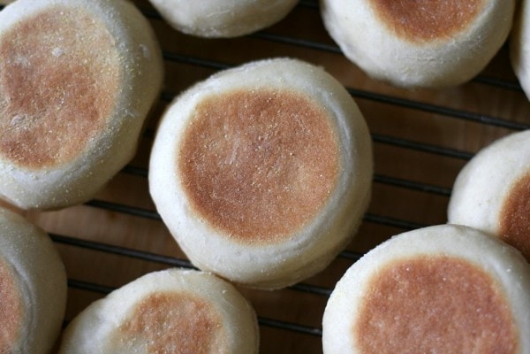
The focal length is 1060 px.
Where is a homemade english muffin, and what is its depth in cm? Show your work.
Pixel: (262, 172)
Edge pixels: (208, 269), (321, 69)
Size in the image = sqrt((321 - 208)**2 + (269 - 69)**2) = 230 px
Physical size ~ 8.7 cm
Distance from the camera = focal length * physical size / size in the image = 1060 * 8.7 / 230 = 40.1 cm
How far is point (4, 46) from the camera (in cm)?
41.0
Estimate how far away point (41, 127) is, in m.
0.405
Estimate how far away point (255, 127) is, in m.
0.403
